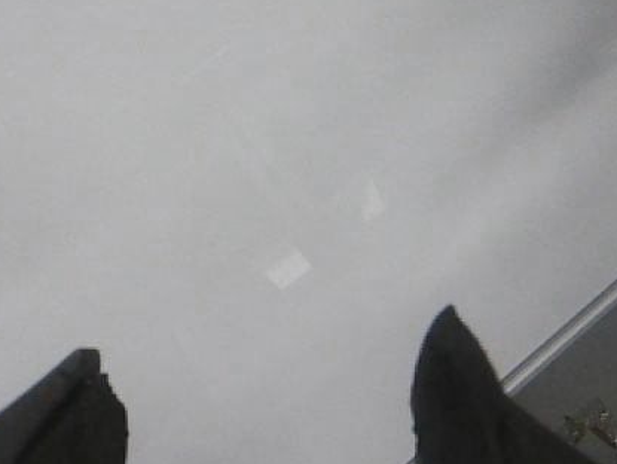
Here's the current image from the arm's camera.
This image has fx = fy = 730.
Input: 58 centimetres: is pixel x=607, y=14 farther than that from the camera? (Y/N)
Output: N
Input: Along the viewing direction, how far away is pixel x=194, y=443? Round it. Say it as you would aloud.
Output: thirty-seven centimetres
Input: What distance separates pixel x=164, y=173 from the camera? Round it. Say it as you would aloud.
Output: thirty-one centimetres
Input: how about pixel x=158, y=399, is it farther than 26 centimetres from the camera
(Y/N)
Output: Y
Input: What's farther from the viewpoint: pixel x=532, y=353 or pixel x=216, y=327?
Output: pixel x=532, y=353
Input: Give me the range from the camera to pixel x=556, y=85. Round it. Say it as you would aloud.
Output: forty centimetres
